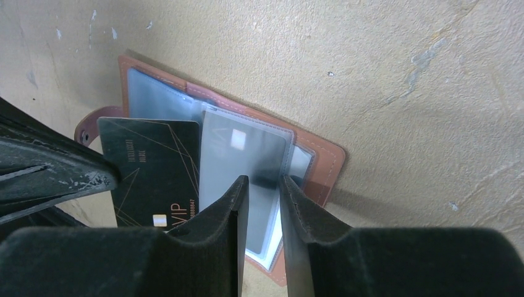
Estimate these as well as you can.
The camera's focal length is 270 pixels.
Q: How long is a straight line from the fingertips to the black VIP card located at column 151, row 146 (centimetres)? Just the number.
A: 7.0
